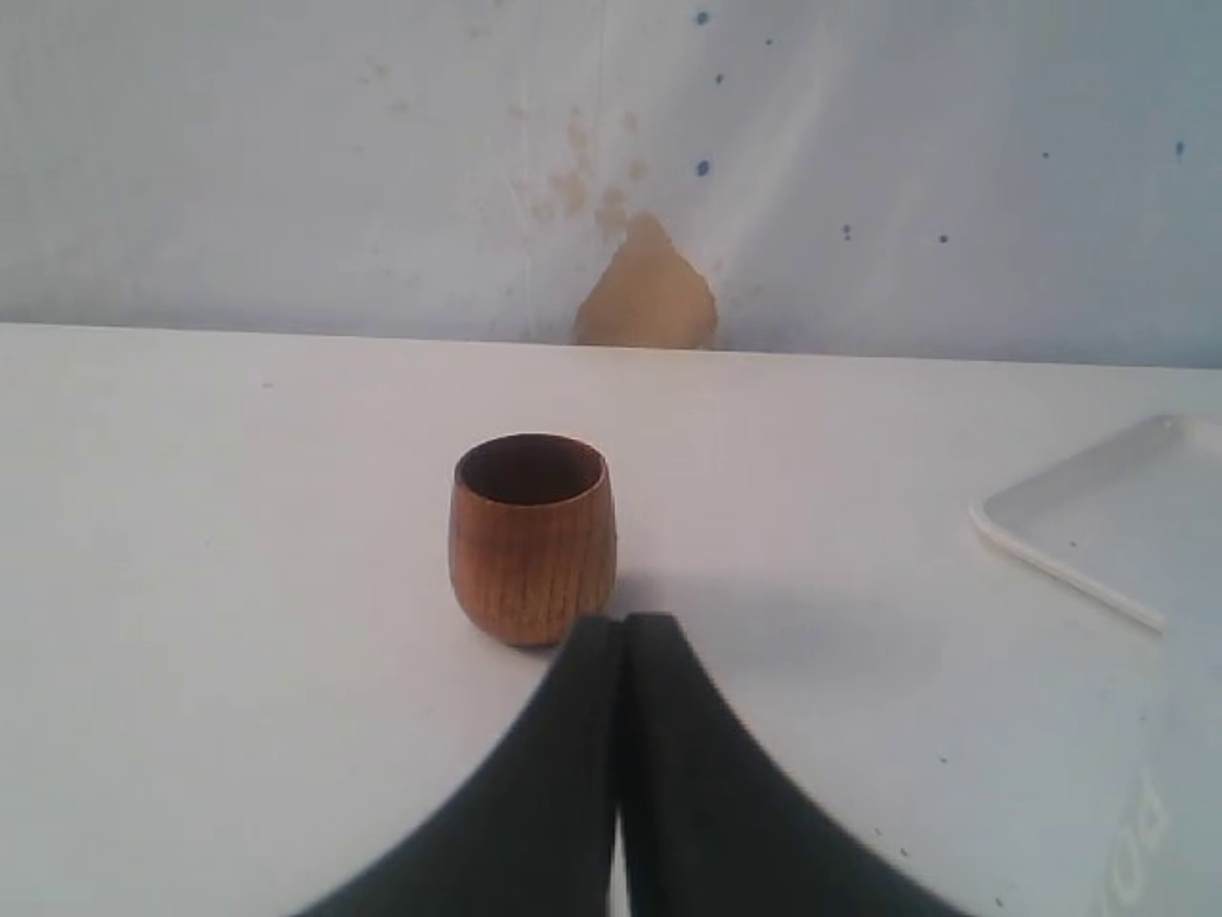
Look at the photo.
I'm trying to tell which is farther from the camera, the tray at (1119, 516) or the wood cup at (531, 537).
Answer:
The tray.
